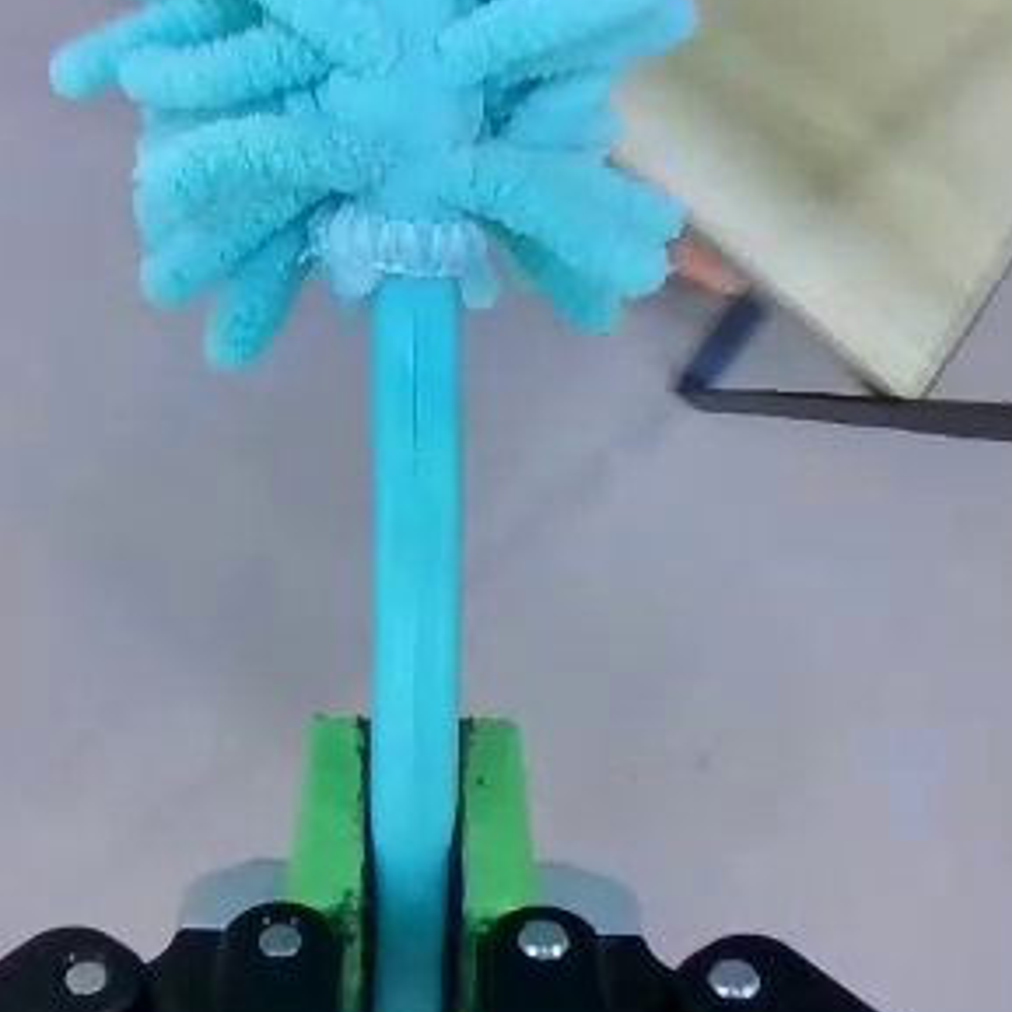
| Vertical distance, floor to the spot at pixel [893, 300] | 6.4 inches |
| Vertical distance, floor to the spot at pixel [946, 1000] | 0.0 inches |
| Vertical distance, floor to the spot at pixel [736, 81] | 6.4 inches |
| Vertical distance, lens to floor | 16.5 inches |
